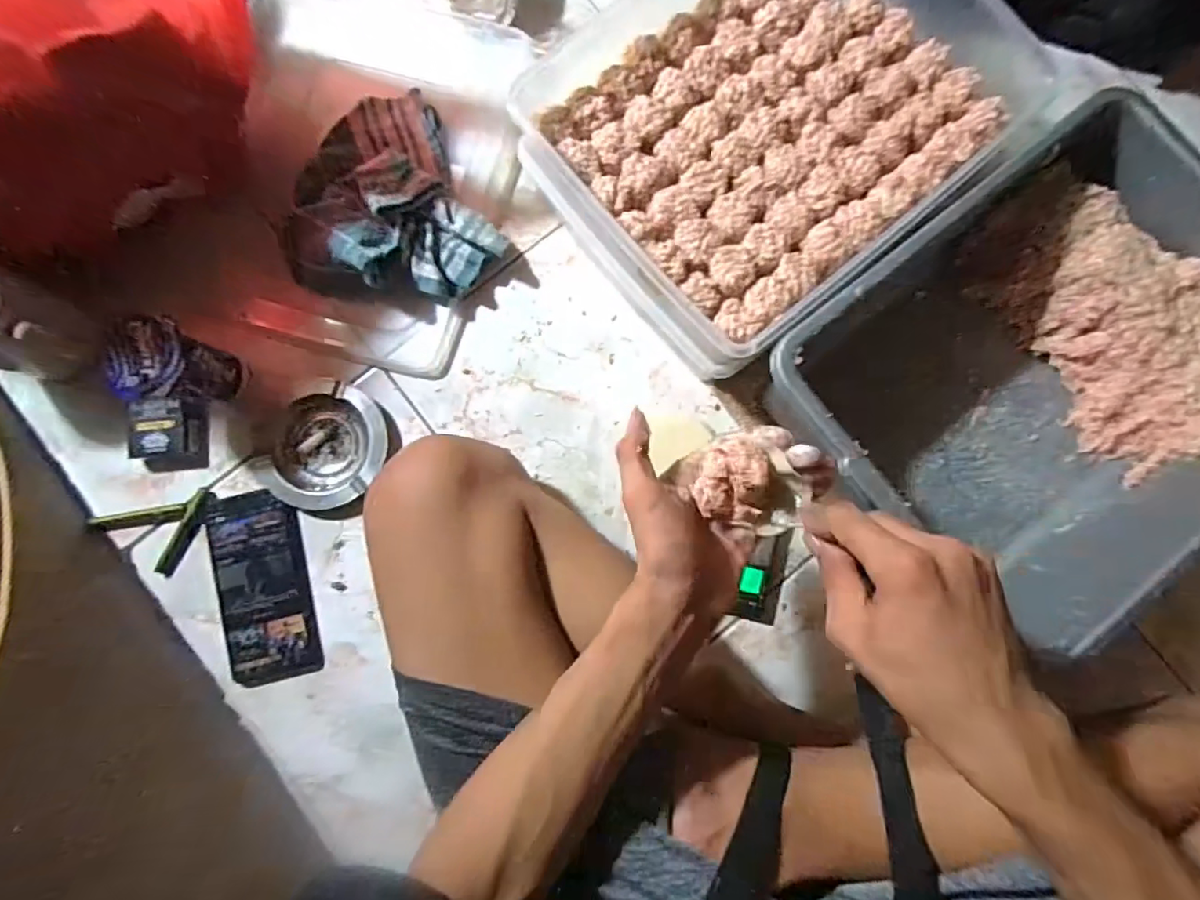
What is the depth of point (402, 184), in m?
0.485
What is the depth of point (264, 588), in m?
0.498
